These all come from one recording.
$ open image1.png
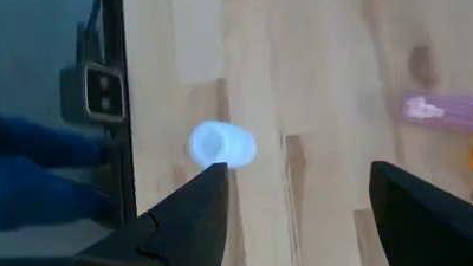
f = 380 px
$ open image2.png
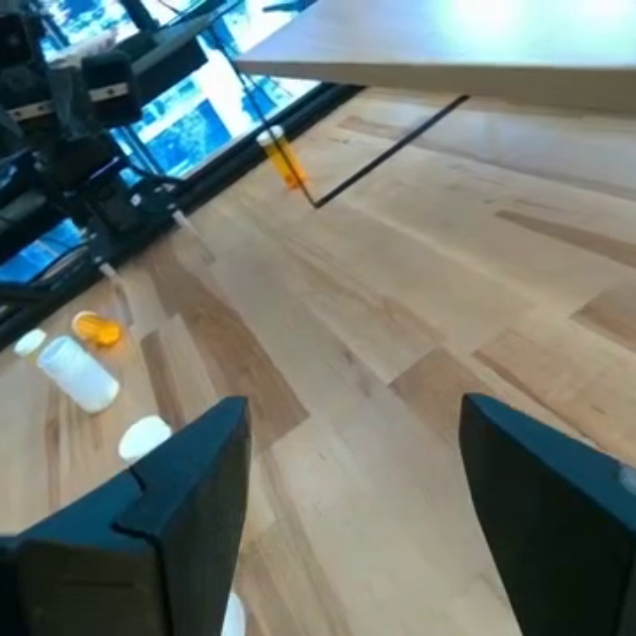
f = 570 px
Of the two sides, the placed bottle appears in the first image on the right.
